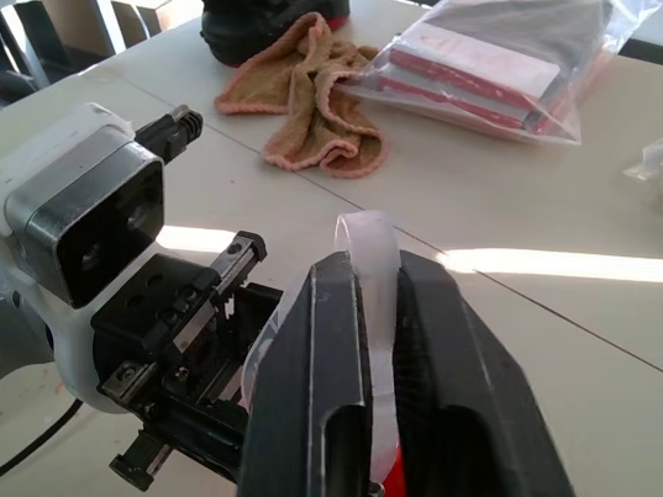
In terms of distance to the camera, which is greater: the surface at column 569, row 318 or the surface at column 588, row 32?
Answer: surface at column 588, row 32
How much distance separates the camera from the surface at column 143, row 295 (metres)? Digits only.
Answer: 0.163
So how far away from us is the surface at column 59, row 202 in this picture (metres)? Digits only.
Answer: 0.120
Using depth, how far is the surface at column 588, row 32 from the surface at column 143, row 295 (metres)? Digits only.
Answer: 0.560
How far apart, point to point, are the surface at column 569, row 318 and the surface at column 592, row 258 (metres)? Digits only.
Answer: 0.065
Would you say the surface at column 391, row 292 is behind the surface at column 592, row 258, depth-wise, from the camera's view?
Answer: No.
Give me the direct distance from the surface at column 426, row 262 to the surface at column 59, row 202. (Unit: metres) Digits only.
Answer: 0.092
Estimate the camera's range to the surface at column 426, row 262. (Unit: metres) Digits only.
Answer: 0.092
